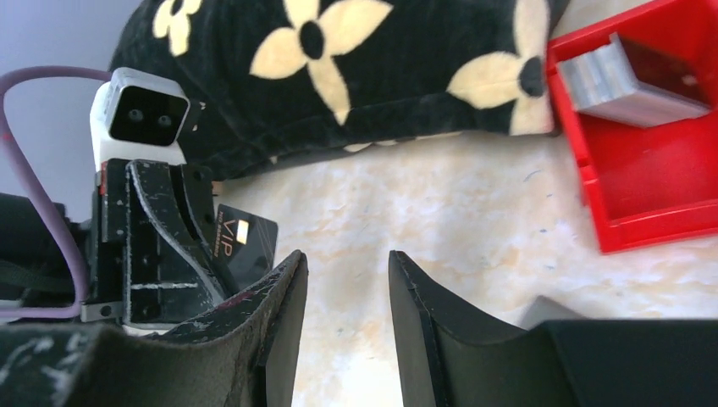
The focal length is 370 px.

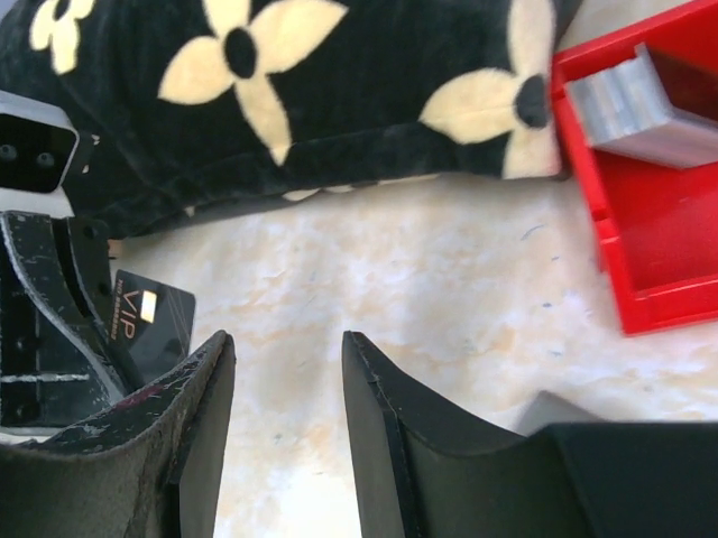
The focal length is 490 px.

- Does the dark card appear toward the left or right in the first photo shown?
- Left.
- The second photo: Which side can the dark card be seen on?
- Left.
